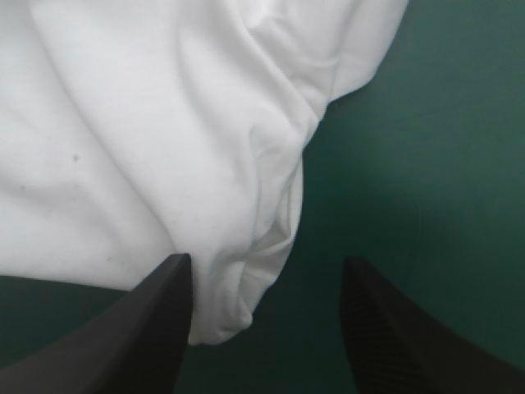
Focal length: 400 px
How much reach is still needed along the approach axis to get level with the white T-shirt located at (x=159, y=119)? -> 1.1 inches
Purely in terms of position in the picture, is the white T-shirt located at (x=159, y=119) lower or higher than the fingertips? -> Higher
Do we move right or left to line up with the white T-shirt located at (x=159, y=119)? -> Left
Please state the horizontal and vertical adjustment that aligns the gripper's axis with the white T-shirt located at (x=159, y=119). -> Left 1.4 inches; up 1.7 inches
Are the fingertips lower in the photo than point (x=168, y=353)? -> No
